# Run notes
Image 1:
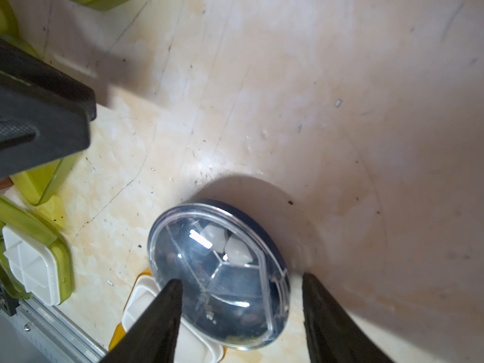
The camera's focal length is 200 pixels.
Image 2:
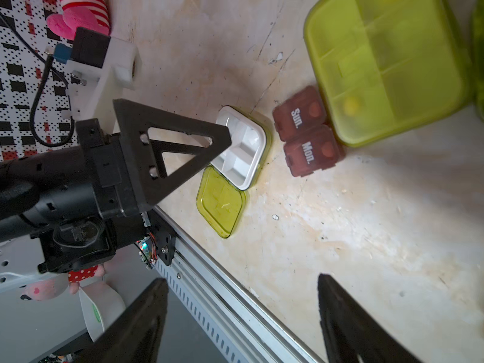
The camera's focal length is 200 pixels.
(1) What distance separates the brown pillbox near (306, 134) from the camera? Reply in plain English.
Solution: I'd estimate 15.4 centimetres.
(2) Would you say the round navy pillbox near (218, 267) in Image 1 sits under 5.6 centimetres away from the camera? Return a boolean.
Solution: False
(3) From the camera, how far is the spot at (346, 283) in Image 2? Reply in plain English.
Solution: Estimated at 17.7 centimetres.
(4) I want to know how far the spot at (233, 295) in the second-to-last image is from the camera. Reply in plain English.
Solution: 10.0 centimetres, roughly.
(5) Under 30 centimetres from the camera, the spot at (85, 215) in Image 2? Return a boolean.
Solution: True
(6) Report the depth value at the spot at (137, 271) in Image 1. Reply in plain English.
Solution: Close to 15.0 centimetres.
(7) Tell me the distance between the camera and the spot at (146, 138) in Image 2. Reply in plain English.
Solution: Depth: 13.5 centimetres.
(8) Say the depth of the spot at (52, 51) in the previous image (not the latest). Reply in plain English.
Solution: About 11.7 centimetres from the camera.
